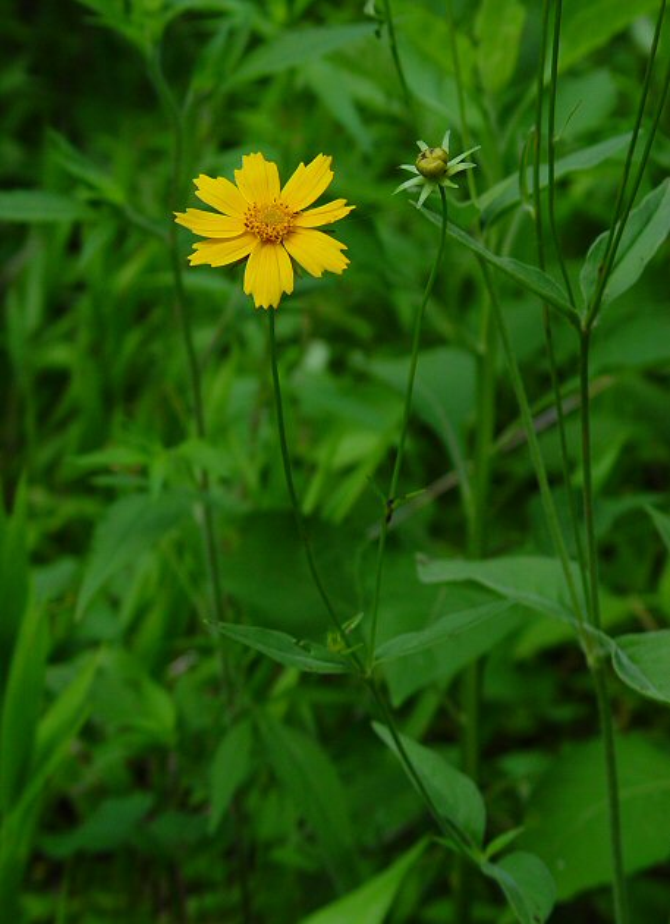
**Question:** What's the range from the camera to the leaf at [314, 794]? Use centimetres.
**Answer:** 63.8 cm

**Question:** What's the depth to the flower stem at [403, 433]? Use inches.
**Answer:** 18.4 in

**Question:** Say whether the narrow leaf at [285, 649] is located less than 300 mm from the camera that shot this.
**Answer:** No

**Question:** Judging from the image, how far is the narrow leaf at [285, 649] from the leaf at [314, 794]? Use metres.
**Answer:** 0.156 m

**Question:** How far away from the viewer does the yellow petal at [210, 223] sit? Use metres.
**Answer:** 0.458 m

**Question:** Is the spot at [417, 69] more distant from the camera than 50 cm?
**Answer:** Yes

